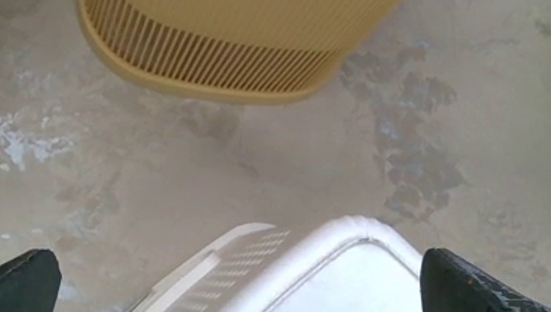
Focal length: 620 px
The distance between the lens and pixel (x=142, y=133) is 51.3 cm.
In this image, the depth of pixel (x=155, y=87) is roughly 51.9 cm.
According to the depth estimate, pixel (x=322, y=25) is 42.4 cm from the camera.
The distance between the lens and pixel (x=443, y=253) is 13.7 cm.
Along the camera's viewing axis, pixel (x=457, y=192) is 60.0 cm out.
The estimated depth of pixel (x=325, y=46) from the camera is 46.0 cm.
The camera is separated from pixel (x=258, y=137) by 54.6 cm.
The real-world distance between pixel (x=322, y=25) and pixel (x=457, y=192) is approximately 25.9 cm.
